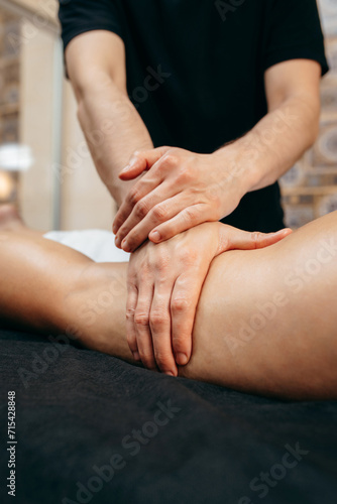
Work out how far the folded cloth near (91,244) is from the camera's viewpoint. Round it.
~95 centimeters.

